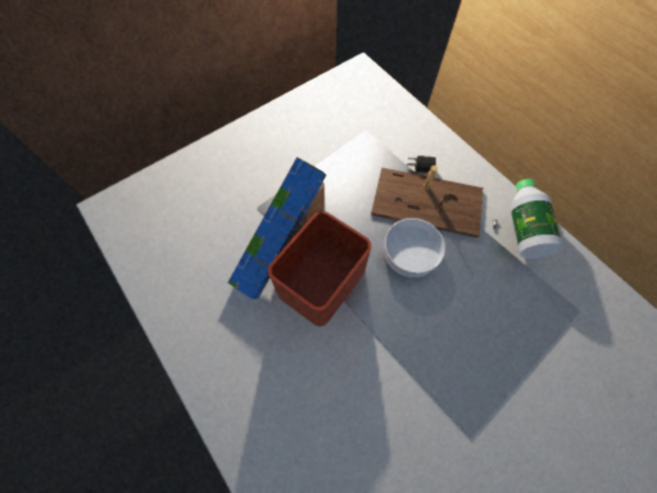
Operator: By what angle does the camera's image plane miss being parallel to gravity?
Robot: Approximately 65 degrees.
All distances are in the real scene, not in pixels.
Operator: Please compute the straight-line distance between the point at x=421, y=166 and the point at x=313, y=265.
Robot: Approximately 0.28 m.
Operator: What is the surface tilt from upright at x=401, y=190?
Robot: Approximately 90 degrees.
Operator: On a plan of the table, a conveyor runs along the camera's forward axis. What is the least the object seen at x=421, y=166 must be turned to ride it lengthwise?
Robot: Approximately 84 degrees.
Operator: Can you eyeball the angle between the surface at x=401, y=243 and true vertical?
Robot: Approximately 90 degrees.
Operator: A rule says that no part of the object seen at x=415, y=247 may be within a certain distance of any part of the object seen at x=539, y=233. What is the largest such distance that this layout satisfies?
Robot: Approximately 0.13 m.
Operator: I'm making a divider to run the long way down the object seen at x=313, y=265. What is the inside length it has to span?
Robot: Approximately 0.13 m.
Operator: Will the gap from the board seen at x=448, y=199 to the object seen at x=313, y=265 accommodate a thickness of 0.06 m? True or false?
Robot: True.
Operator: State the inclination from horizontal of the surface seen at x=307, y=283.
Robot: Approximately 0 degrees.
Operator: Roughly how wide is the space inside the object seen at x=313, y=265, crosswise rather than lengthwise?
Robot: Approximately 0.10 m.
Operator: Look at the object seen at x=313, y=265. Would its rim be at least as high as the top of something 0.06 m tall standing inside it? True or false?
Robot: True.
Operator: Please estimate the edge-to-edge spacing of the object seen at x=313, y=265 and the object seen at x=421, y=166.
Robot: Approximately 0.22 m.
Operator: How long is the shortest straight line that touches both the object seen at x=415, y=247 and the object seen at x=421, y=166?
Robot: Approximately 0.12 m.
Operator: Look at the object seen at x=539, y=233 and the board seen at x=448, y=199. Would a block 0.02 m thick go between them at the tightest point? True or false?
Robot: True.
